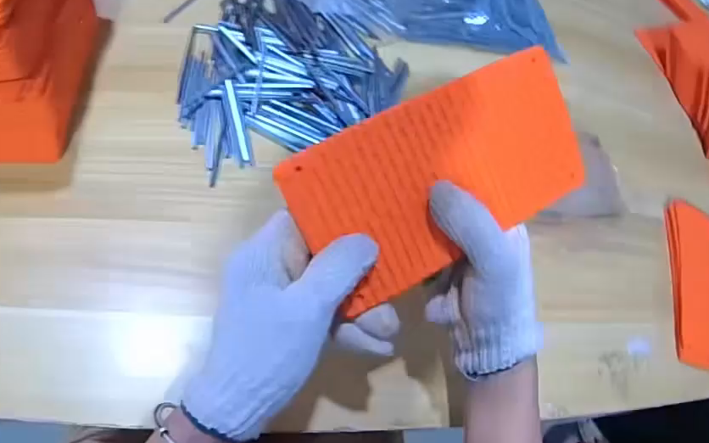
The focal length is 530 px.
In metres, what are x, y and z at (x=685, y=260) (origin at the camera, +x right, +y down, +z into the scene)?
(0.416, 0.033, 0.560)

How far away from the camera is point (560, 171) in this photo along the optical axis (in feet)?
1.090

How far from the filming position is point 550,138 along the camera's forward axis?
32.6cm

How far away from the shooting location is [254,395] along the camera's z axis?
10.04 inches

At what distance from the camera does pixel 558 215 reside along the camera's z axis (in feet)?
1.792

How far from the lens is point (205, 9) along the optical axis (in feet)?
1.735

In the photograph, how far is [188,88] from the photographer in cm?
48.0

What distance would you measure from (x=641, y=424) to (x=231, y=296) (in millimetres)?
957

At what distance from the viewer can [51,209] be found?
1.260 ft

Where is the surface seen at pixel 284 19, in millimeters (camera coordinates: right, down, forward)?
(-71, -224, 546)

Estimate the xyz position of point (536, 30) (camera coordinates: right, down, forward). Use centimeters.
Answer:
(24.8, -25.7, 64.0)

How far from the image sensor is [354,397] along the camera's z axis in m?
0.405

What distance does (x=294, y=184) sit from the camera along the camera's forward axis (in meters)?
0.283
